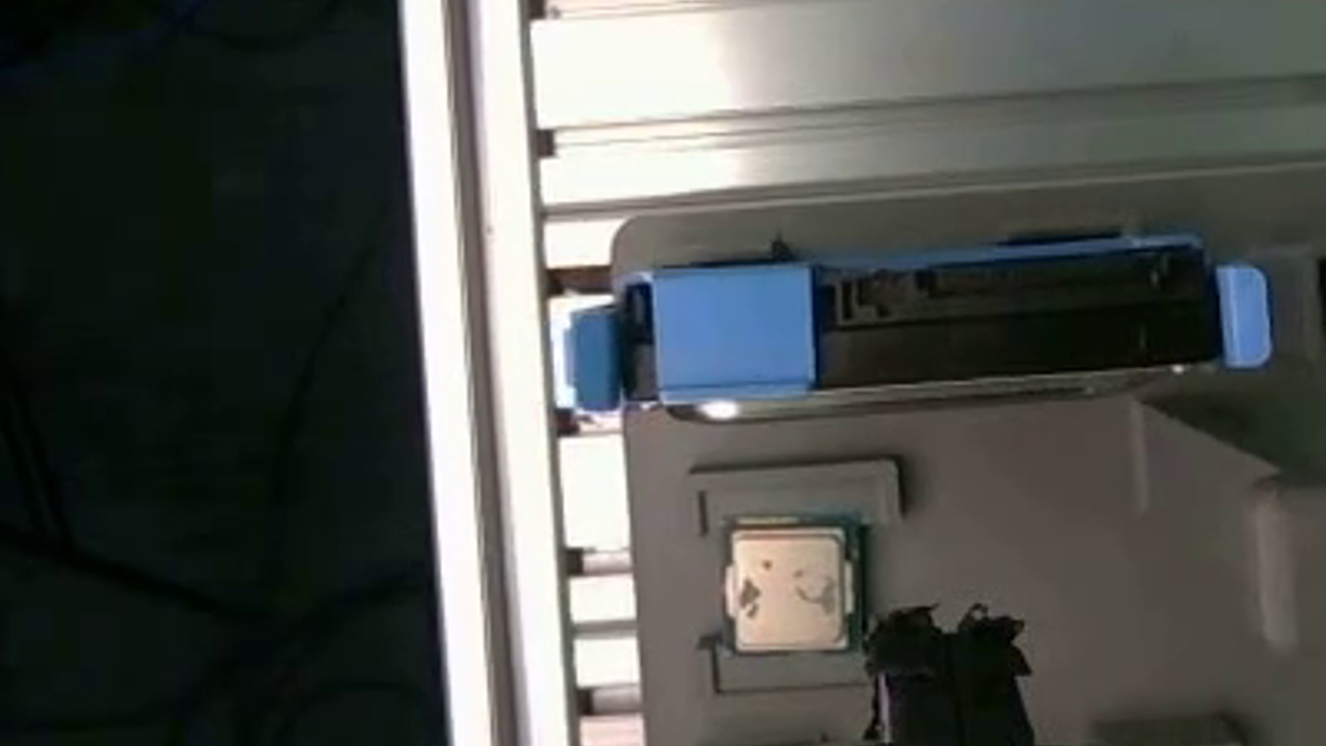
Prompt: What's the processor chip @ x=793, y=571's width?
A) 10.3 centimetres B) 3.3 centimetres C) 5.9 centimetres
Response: B) 3.3 centimetres

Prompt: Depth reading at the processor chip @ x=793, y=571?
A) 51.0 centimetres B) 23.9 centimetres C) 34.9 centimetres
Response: C) 34.9 centimetres

